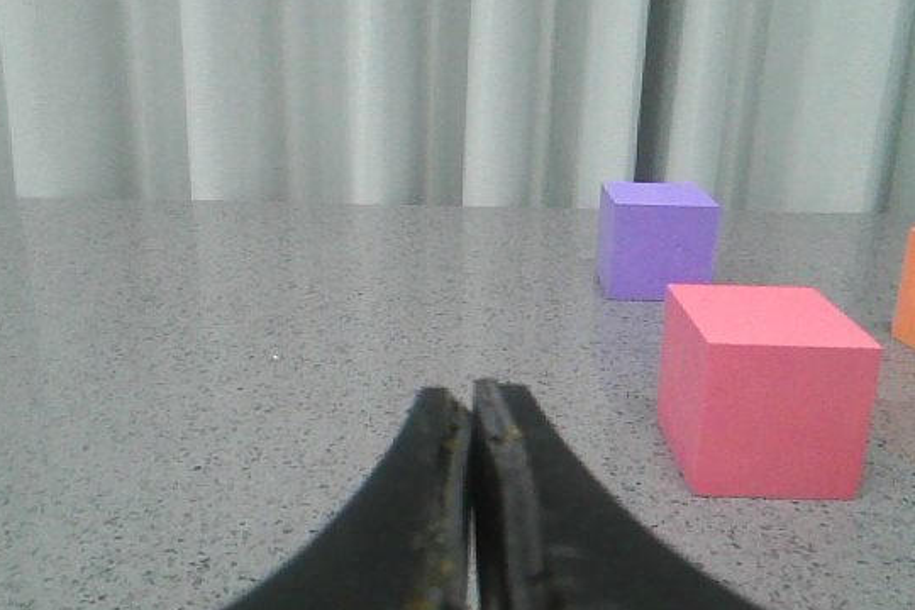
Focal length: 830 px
<question>Is the red block at (x=766, y=370) wider than what fits between fingers that open to 20 cm?
1: Yes
2: No</question>
<answer>2</answer>
<question>In the image, going from the purple block at (x=658, y=226) to the red block at (x=766, y=370), is the direction up or down?
1: up
2: down</question>
<answer>2</answer>
<question>does moving the purple block at (x=658, y=226) to the red block at (x=766, y=370) mean bringing it closer to the camera or farther from the camera?
1: farther
2: closer</question>
<answer>2</answer>
<question>Right or left? Which way must the red block at (x=766, y=370) be moved for it to appear horizontally centred in the photo?
1: right
2: left</question>
<answer>2</answer>
